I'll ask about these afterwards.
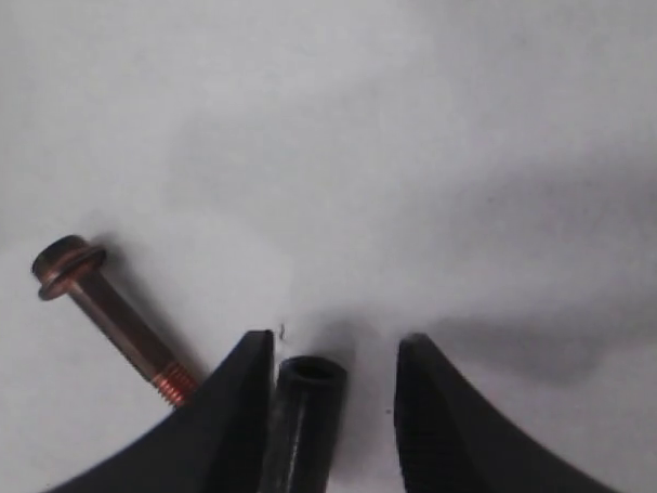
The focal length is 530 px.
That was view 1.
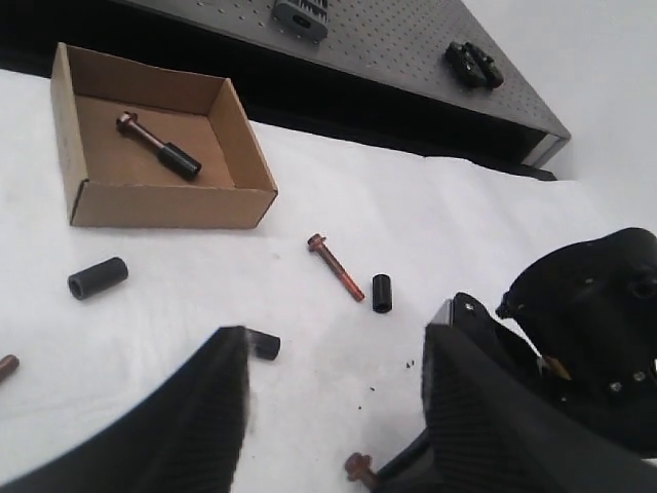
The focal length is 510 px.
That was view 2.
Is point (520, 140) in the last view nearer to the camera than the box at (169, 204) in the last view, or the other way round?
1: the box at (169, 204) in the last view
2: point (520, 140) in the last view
1

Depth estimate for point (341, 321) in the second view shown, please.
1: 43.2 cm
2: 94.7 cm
1

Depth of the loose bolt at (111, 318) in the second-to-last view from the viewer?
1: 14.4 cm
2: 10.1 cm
1

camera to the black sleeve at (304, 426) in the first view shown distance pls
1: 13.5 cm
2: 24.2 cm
1

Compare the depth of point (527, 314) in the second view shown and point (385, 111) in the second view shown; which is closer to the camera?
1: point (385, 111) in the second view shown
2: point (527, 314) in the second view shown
2

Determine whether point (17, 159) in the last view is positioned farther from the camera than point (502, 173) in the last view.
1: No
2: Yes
1

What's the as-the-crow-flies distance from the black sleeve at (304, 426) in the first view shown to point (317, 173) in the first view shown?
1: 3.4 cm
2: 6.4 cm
2

